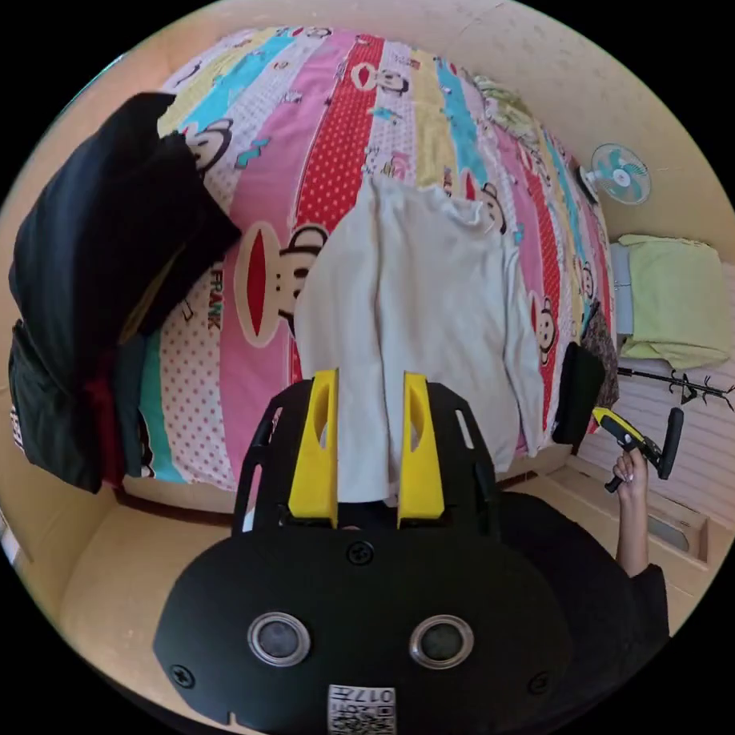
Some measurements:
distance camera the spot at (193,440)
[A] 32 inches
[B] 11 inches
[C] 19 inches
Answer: [B]
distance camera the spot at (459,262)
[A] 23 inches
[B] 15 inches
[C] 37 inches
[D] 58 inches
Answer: [B]
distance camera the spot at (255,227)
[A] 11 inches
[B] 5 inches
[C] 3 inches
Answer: [A]
